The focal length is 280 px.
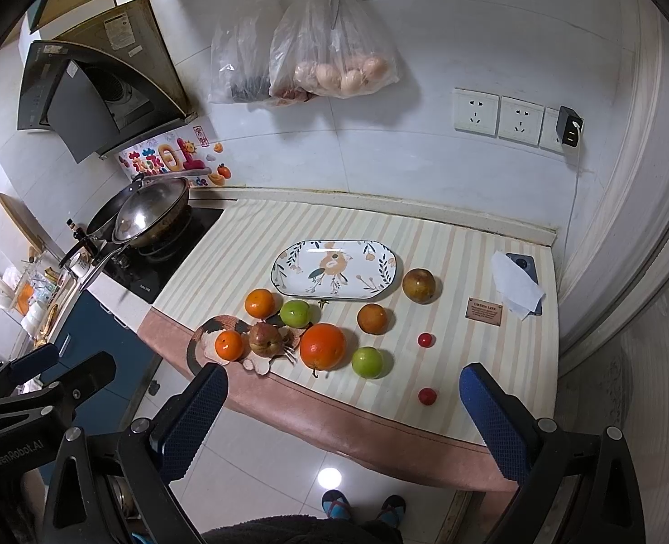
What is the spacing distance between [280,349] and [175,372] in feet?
4.362

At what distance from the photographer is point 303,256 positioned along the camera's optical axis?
2.159ft

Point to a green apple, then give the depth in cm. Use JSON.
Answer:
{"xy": [367, 361], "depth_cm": 42.7}

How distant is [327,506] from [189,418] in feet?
3.870

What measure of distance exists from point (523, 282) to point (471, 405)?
1.605 ft

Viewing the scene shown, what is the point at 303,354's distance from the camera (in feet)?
1.499

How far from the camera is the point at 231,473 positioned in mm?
1000

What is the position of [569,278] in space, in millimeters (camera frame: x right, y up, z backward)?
(523, -7, -461)

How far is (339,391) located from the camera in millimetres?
453

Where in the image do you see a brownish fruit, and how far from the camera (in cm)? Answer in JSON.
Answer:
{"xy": [419, 286], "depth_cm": 49.6}

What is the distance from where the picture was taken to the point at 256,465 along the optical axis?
3.342 ft

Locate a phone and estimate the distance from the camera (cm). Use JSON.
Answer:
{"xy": [524, 262], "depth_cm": 52.4}

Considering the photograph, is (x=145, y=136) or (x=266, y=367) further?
(x=145, y=136)

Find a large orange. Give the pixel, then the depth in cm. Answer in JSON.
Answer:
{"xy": [323, 345], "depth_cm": 44.7}

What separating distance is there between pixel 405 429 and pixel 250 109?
783 mm

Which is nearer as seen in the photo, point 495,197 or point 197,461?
point 495,197

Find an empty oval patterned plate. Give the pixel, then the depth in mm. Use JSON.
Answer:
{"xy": [336, 268], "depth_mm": 618}

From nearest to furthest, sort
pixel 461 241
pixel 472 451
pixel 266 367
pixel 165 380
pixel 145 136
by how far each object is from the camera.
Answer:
1. pixel 472 451
2. pixel 266 367
3. pixel 461 241
4. pixel 145 136
5. pixel 165 380

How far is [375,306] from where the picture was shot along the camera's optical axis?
492 millimetres

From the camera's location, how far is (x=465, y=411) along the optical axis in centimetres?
38.1

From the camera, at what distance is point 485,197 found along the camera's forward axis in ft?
1.833

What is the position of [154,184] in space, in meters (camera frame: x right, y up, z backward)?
(-0.589, 0.292, -0.748)

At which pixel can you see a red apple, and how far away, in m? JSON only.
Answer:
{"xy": [265, 339], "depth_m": 0.486}
